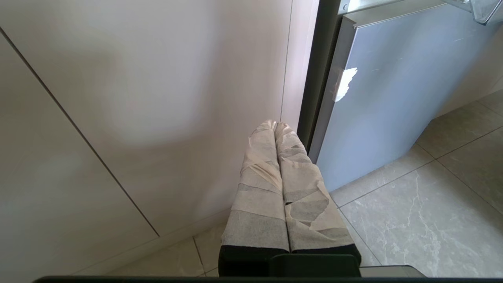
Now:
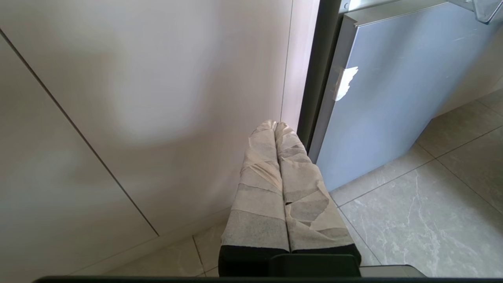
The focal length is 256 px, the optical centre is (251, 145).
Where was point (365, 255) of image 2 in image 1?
[365, 255]
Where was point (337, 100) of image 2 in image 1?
[336, 100]
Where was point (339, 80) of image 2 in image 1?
[338, 81]
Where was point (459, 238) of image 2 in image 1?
[460, 239]
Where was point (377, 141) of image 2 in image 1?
[377, 142]
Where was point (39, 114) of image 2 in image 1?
[40, 115]
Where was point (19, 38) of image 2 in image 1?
[21, 40]
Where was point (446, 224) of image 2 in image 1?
[447, 224]
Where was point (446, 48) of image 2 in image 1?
[445, 49]
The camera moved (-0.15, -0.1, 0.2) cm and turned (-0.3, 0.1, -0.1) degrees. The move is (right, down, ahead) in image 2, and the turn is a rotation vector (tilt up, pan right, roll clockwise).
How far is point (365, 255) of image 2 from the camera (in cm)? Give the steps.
Match in image 1: (365, 255)
Lens distortion: small
With the camera's turn undone = (365, 255) rotated by (0.3, -0.1, 0.1) degrees = (364, 254)
Shift in x = 364 - 365 = -1 px, too small to triangulate
Depth by eye: about 95.4 cm
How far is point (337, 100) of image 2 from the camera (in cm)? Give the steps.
Match in image 1: (336, 100)
Lens distortion: small
With the camera's turn undone = (336, 100) rotated by (0.3, -0.1, 0.1) degrees = (336, 99)
Shift in x = 336 - 337 = -1 px, too small to triangulate
Depth by eye: about 62.4 cm
